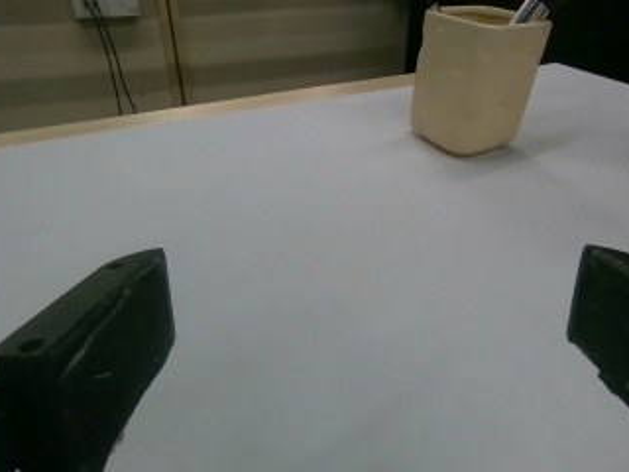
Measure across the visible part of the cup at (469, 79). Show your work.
Real span ≈ 9.6 cm
Edge pixels: (418, 71), (530, 90)
Span in pixels = √((530 − 418)² + (90 − 71)²) = 114 px
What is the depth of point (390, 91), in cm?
51.9
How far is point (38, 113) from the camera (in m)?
1.251
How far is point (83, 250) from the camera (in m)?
0.257
